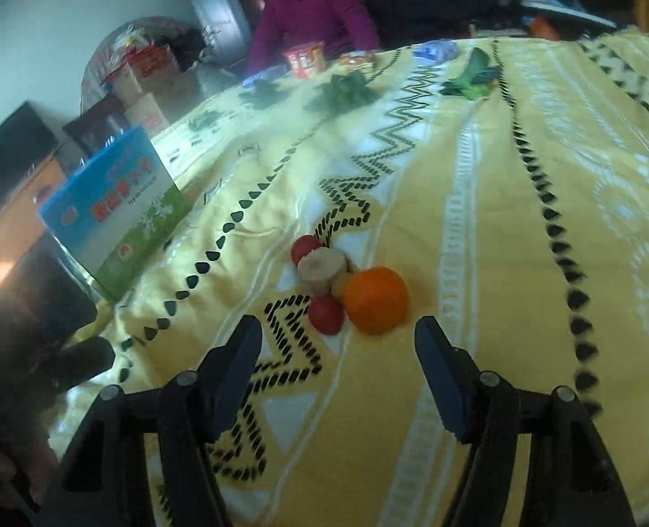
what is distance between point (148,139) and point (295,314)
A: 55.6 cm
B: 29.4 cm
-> B
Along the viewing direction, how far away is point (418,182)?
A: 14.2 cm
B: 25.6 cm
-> B
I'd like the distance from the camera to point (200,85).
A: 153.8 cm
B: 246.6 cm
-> A
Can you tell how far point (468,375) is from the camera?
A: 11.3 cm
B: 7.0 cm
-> B
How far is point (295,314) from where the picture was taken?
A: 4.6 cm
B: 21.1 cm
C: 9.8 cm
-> B
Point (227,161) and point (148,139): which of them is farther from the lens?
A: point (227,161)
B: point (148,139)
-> A
